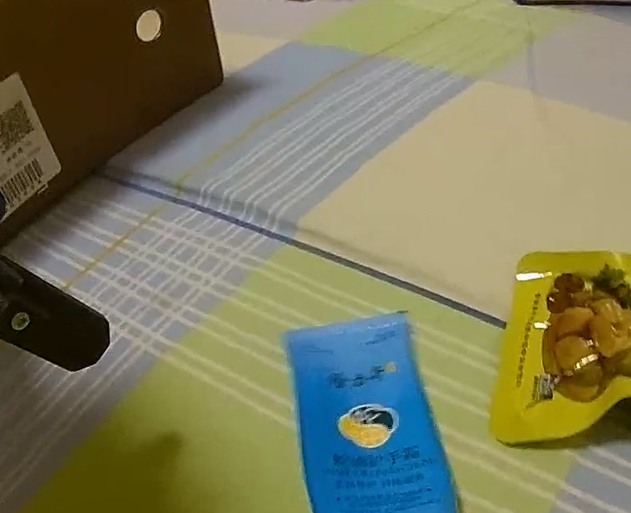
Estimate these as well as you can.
Of the tube at (375, 444) and the box at (63, 53), the camera is closer to the tube.
The nearer to the camera, of the surface at (28, 372) and the surface at (167, 454), is the surface at (167, 454).
Judging by eye, the surface at (538, 56) is 367 mm from the camera.
The distance between the camera and the surface at (372, 104) comes out to 333 mm.
Comparing the surface at (506, 487) and the surface at (15, 402), the more distant object is the surface at (15, 402).
The z-distance from the camera to the surface at (391, 34) is 409 mm.
